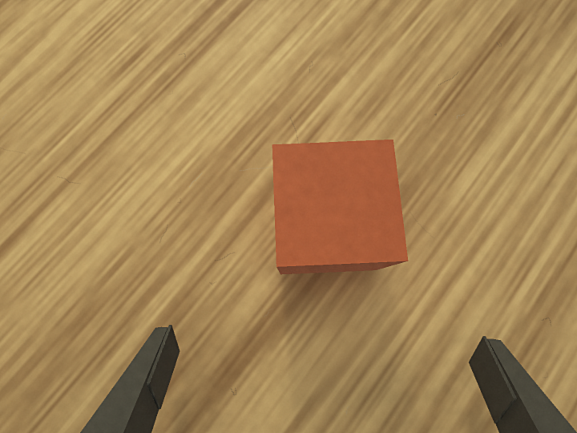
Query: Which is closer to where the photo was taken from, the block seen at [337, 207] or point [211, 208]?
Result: The block seen at [337, 207].
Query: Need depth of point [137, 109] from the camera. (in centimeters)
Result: 15.8 centimeters.
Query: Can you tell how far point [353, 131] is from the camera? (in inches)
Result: 6.1 inches.
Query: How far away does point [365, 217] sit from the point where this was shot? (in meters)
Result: 0.105 meters.
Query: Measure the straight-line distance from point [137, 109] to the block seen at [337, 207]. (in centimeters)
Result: 11.1 centimeters.
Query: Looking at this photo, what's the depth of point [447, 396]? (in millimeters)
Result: 129 millimeters.
